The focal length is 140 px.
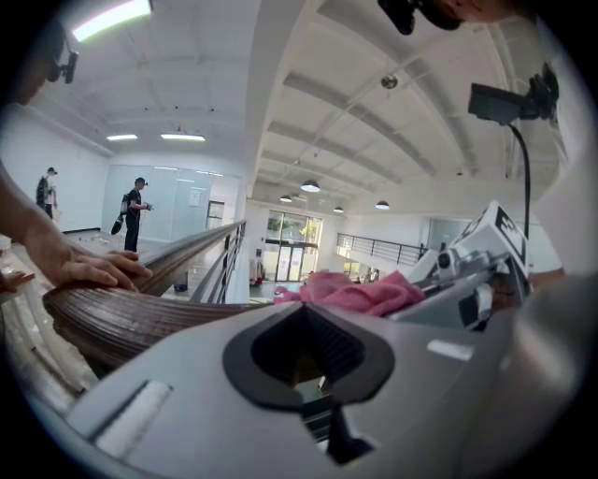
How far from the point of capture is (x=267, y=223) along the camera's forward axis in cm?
726.0

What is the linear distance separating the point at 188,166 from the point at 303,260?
6833 mm

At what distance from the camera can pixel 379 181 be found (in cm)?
539.3

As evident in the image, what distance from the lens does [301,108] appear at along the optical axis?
8.297 ft

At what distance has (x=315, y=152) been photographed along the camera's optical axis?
4261 mm

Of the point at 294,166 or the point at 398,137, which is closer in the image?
the point at 398,137

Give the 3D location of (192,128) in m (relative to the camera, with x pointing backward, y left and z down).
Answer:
(-2.899, 3.090, -2.988)

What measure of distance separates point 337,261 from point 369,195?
161.13 inches

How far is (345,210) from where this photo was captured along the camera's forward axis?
793.8 centimetres

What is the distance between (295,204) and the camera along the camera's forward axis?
24.139ft

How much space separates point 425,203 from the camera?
13.706 ft

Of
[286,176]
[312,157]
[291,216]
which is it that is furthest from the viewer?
[291,216]

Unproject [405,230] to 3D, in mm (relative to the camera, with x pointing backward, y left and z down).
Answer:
(-4997, -4328, -57)

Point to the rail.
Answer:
(121, 313)

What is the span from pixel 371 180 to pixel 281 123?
171.04 inches

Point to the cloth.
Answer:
(360, 292)

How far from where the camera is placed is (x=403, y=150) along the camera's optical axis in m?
2.96

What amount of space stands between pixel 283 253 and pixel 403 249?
5823 millimetres

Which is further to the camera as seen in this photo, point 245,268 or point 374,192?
point 374,192
